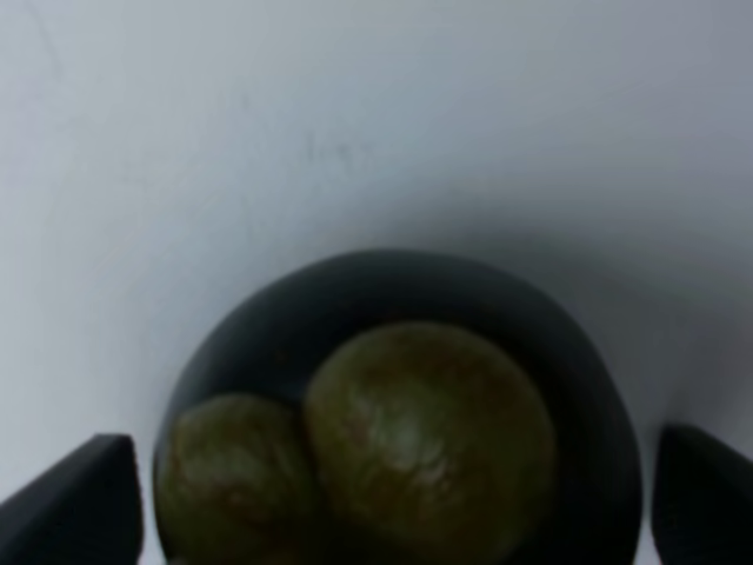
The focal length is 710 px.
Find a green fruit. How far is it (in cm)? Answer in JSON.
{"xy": [432, 432], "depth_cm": 7.0}
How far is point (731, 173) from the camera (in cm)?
11.0
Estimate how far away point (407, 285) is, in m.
0.09
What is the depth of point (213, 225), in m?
0.12
